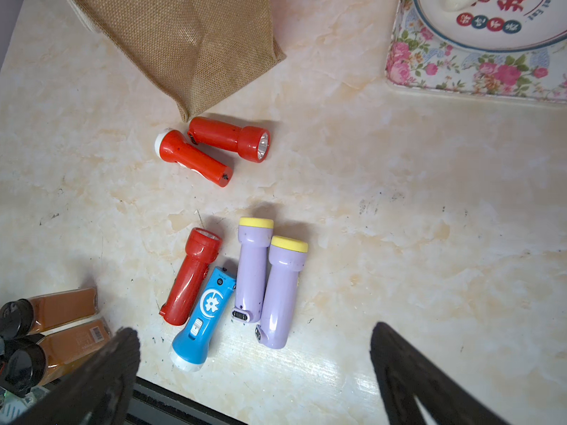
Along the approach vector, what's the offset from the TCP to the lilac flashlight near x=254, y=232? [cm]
19 cm or so.

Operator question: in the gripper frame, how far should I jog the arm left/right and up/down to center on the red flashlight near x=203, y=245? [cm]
Move the gripper 7 cm to the left and 9 cm down.

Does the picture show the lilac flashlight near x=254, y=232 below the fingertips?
No.

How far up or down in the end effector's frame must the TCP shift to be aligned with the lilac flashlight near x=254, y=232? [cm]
It's 7 cm down.

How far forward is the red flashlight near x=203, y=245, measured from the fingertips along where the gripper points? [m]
That'd be 0.19 m.

